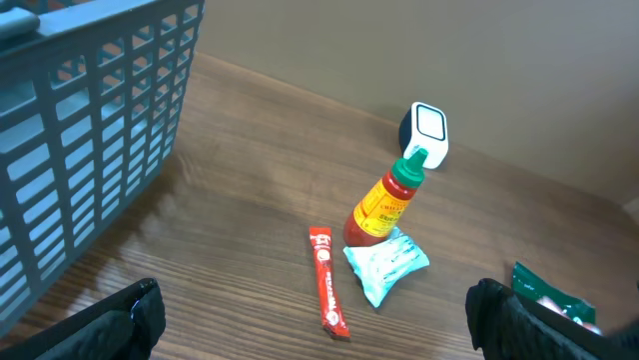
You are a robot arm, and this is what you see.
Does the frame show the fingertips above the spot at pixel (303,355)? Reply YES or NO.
YES.
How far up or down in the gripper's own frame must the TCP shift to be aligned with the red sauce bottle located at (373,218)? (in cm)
16.6 cm down.
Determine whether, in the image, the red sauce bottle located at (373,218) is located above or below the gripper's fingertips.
Above.
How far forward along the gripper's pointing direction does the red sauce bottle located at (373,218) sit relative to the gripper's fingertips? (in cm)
30.1 cm.
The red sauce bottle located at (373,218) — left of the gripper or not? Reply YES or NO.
NO.
